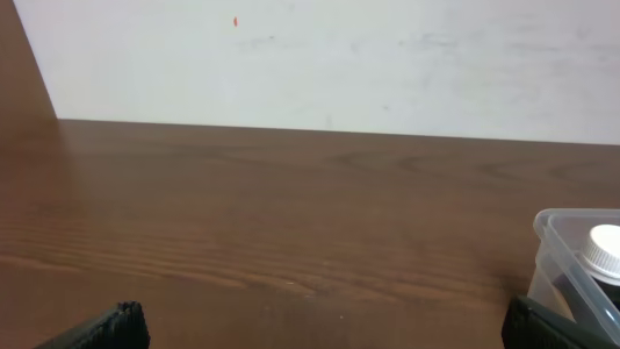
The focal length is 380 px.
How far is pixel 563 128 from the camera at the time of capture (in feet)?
1.818

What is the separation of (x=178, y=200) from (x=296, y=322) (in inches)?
8.93

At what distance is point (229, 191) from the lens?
46.2 centimetres

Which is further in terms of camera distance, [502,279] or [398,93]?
[398,93]

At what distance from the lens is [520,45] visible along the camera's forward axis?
0.502m

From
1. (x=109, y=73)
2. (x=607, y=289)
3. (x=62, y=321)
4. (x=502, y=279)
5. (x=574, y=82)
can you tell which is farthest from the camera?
(x=109, y=73)

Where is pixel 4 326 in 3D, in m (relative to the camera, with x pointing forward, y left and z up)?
(0.292, 0.238, -0.118)

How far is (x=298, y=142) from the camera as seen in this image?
58.1 centimetres

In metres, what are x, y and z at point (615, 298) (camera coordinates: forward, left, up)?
(0.203, -0.171, -0.069)

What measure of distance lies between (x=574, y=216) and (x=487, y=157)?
30.8 cm

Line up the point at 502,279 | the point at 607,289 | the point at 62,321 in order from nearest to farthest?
the point at 607,289 < the point at 62,321 < the point at 502,279

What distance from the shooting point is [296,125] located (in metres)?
0.606

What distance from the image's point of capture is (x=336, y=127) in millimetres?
601

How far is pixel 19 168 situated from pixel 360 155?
18.52 inches

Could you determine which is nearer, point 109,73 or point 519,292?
point 519,292

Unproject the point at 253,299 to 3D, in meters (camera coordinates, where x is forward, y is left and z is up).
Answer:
(0.313, 0.047, -0.104)

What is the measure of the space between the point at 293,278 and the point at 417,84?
1.157 ft

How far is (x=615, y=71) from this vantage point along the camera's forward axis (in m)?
0.504

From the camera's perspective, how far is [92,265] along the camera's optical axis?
350mm

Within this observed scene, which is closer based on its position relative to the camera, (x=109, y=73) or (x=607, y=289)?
(x=607, y=289)

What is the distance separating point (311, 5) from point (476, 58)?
9.32 inches

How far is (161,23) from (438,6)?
383mm

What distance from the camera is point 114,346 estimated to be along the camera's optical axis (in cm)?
8.1
